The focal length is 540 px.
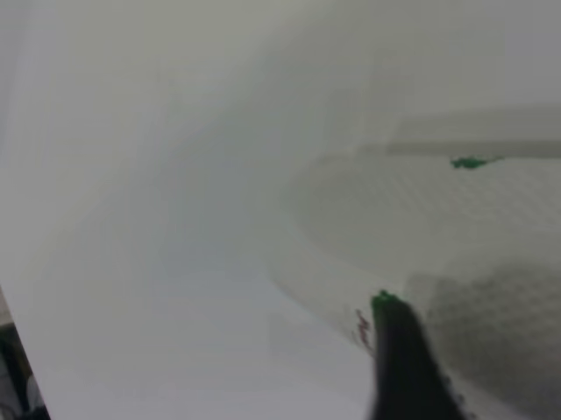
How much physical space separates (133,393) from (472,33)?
0.330 m

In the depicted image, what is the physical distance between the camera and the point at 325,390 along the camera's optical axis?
0.269m

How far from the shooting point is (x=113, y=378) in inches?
16.05

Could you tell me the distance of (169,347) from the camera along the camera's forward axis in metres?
0.352

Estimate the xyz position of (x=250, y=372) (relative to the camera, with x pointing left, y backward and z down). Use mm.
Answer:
(20, -304, 88)

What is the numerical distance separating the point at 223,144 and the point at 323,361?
0.401 ft

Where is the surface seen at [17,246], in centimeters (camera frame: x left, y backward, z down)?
(23.4, -47.1, 2.6)

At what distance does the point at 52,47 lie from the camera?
0.370m

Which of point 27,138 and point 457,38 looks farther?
point 27,138

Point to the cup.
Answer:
[456, 220]

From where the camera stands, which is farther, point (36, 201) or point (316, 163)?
point (36, 201)

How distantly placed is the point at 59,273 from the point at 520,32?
1.230ft

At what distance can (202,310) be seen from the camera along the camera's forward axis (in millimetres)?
322

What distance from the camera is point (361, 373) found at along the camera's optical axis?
0.094m

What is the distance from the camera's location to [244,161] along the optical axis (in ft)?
0.901

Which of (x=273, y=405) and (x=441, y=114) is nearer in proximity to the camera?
(x=441, y=114)

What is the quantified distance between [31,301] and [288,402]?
0.293m

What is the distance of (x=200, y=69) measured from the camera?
11.10 inches
